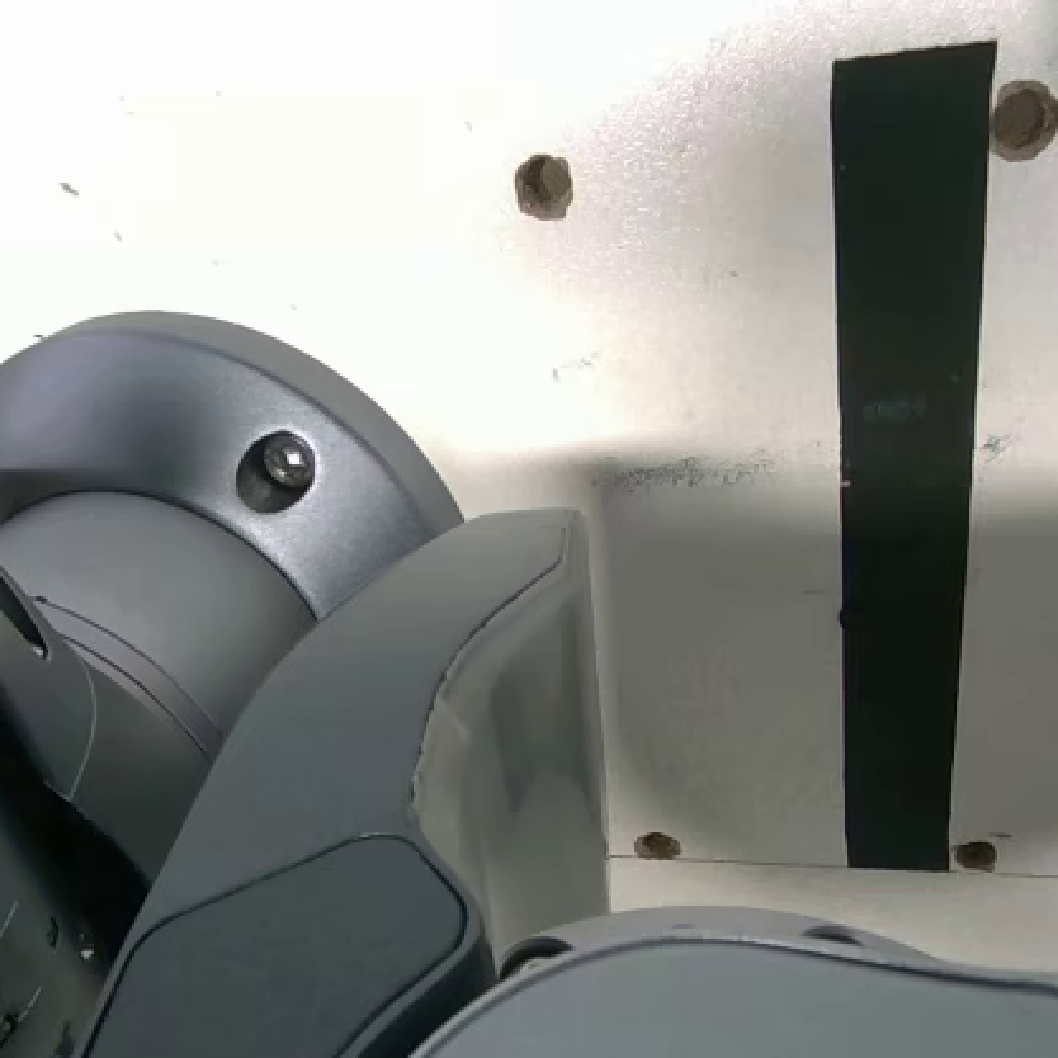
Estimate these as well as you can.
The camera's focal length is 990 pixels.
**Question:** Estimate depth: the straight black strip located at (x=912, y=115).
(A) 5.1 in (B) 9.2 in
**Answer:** A

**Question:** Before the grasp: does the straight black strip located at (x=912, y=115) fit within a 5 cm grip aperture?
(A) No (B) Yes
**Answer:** B

